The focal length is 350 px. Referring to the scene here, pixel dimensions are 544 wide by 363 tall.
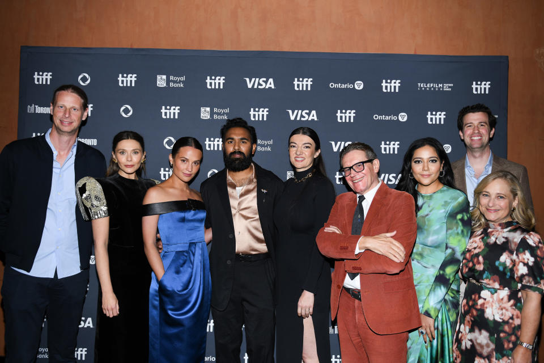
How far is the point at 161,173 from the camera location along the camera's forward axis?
365 centimetres

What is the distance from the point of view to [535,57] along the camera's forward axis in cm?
385

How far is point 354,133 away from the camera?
3.67 metres

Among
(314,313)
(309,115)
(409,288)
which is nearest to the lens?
(409,288)

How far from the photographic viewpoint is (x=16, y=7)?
3.80 m

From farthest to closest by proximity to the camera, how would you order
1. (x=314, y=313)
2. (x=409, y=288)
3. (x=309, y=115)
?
(x=309, y=115), (x=314, y=313), (x=409, y=288)

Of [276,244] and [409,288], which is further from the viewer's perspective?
[276,244]

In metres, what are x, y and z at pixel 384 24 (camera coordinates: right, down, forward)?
(1.23, -1.72, 3.82)

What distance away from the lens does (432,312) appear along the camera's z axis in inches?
93.1

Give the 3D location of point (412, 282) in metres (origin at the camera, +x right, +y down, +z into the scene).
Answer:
(0.92, 0.66, 2.28)

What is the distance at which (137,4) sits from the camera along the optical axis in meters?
3.81

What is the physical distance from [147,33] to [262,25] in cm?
126

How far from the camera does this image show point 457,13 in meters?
3.84

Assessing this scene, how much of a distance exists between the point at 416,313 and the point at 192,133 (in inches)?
103

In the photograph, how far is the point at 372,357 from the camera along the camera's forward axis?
7.27 feet

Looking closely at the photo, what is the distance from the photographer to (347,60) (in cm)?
366

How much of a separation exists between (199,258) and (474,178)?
259 cm

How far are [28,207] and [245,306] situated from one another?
188cm

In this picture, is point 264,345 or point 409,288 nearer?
point 409,288

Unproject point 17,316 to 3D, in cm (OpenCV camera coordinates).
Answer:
(-196, 104, 268)

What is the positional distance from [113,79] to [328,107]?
227 centimetres

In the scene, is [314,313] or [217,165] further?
[217,165]

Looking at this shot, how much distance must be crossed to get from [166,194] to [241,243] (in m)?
0.71
